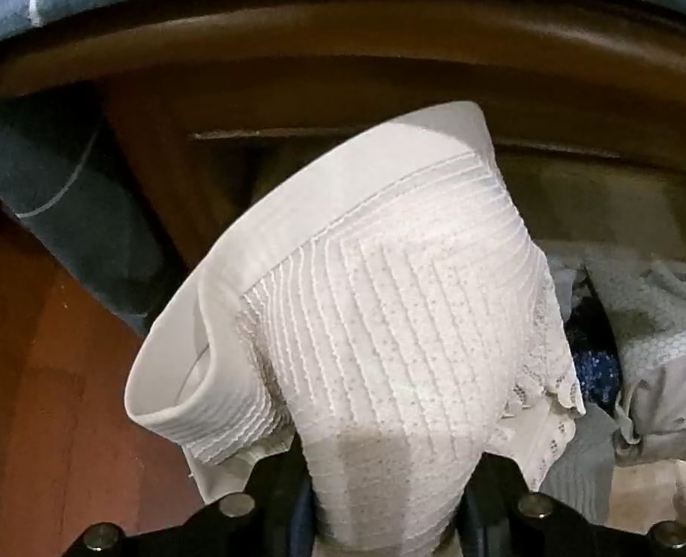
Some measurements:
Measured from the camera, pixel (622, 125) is 13.7 cm away.
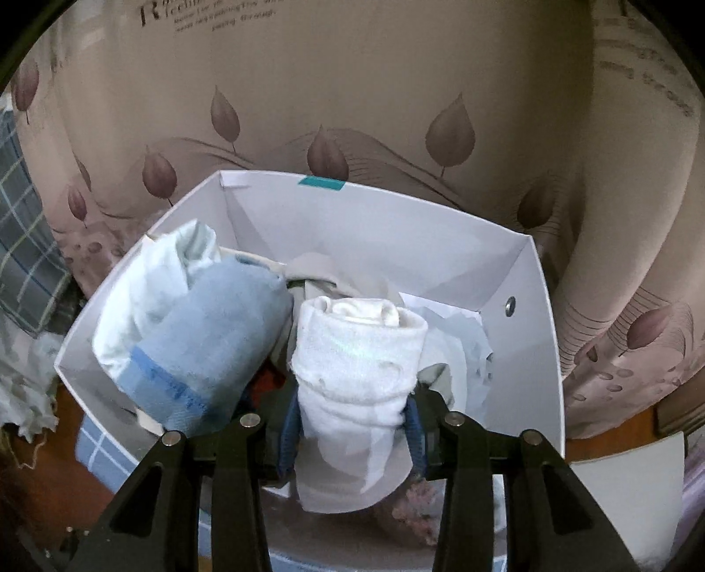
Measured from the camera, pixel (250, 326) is 10.8 cm away.
